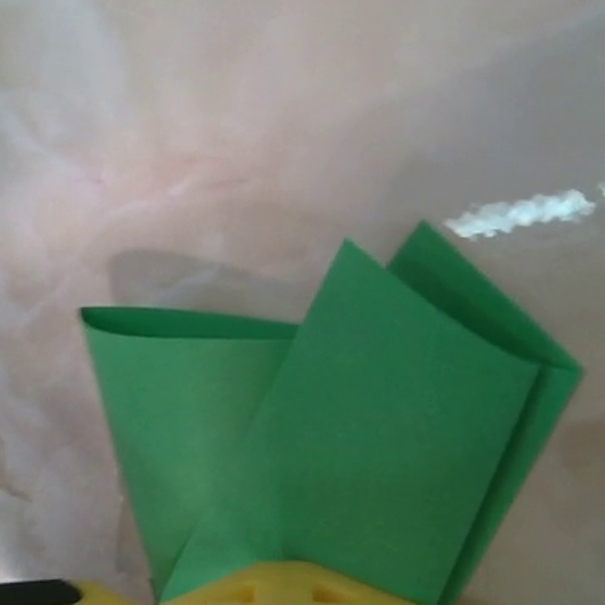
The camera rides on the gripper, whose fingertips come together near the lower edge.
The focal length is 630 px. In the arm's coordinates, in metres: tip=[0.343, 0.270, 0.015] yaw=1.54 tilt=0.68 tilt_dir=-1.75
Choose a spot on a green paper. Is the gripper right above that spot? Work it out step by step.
Green paper: at (363, 441)
Going straight down, the gripper lands at: (305, 578)
Error right in the image ~ 0.011 m
Error up in the image ~ 0.028 m
Image right, in the arm's axes = (cos(yaw), sin(yaw)) = (cos(1.54), sin(1.54)) = (0.031, 1.000)
Image up, in the arm's axes = (-sin(yaw), cos(yaw)) = (-1.000, 0.031)
Move = error right * image right + error up * image up = 0.011 * (0.031, 1.000) + 0.028 * (-1.000, 0.031) = (-0.028, 0.012) m
New position = tip + move = (0.343, 0.270) + (-0.028, 0.012) = (0.315, 0.282) m
Distance to move = sqrt((-0.028)**2 + 0.012**2) = 0.030 m
Lined up (within 0.02 m)? 0.030 >= 0.02, so no
